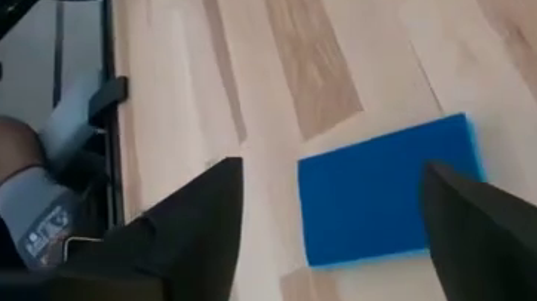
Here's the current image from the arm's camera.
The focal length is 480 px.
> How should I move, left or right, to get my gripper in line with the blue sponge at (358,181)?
right
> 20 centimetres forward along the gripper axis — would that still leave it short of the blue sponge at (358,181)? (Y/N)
N
